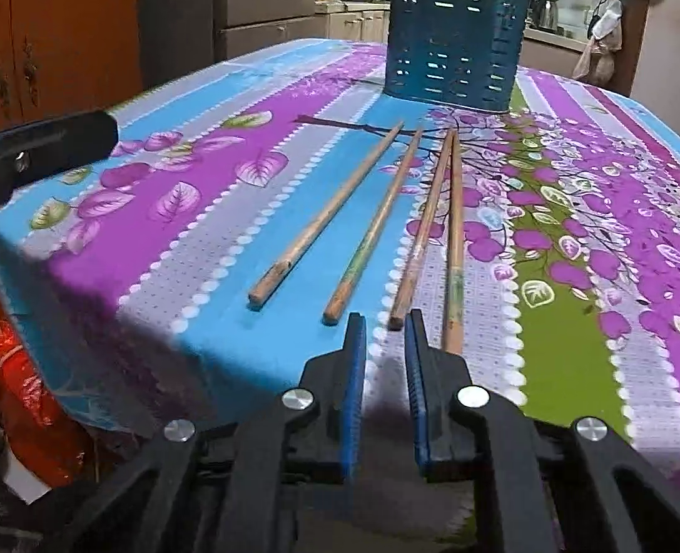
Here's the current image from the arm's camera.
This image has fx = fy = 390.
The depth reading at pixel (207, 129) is thirty-one centimetres.
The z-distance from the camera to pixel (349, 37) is one hundred ninety centimetres.
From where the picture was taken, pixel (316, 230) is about nineteen centimetres away.
